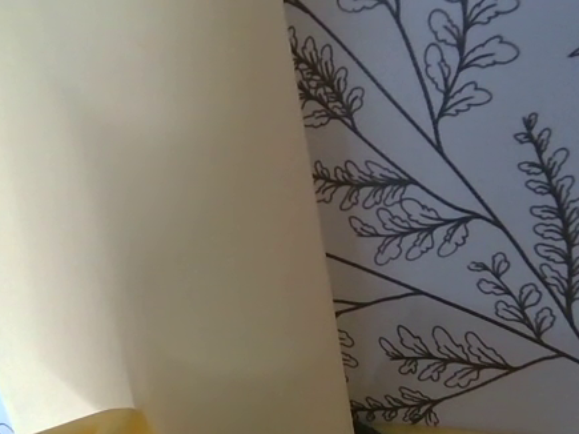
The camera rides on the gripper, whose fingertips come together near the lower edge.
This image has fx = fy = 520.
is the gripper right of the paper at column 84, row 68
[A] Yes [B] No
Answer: A
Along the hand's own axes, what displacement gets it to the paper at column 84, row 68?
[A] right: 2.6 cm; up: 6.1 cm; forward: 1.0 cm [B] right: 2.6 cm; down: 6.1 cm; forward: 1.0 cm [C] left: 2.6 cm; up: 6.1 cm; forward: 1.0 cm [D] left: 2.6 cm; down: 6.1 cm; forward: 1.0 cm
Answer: C
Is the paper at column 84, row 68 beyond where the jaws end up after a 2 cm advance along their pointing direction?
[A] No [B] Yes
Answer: A
